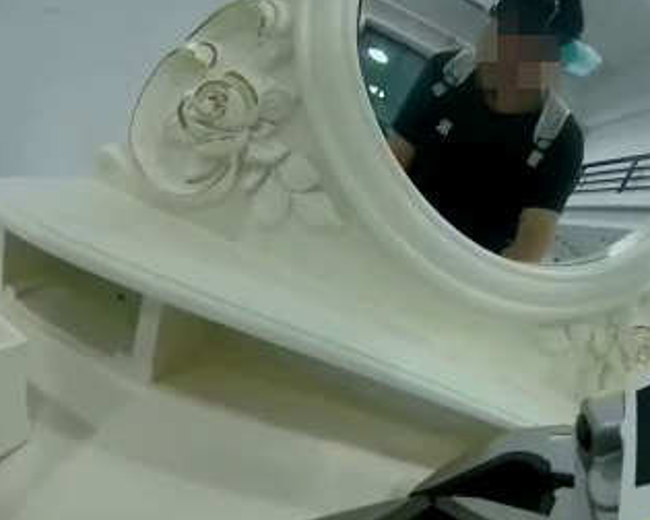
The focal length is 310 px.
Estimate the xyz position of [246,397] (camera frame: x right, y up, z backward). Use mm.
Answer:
(-65, -102, -233)

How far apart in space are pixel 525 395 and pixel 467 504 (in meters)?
0.214

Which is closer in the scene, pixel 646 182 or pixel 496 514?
pixel 496 514

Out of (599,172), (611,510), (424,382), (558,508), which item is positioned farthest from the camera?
(599,172)

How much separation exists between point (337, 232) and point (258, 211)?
0.069 metres

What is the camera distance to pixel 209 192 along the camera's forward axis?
0.284m

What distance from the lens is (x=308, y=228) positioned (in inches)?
11.03

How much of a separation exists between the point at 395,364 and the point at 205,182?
22.0cm

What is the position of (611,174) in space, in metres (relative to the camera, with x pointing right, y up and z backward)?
(4.109, 1.619, -3.514)

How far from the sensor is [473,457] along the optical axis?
145 mm

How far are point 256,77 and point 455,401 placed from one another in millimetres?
292

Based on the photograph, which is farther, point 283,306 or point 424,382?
point 283,306

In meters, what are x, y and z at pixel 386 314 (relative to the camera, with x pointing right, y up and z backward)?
(0.055, -0.049, -0.277)

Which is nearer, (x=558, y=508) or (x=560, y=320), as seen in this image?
(x=558, y=508)

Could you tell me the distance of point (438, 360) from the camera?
0.220m

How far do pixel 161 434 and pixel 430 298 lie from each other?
0.231m

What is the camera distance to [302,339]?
17.0cm

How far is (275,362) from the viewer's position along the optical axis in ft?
0.934

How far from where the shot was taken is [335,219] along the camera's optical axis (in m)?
0.275

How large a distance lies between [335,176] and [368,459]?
226mm

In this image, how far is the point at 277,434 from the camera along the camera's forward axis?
0.674ft

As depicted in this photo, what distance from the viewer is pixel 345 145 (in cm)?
25.5

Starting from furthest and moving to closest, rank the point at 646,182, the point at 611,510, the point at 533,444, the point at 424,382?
the point at 646,182
the point at 424,382
the point at 533,444
the point at 611,510
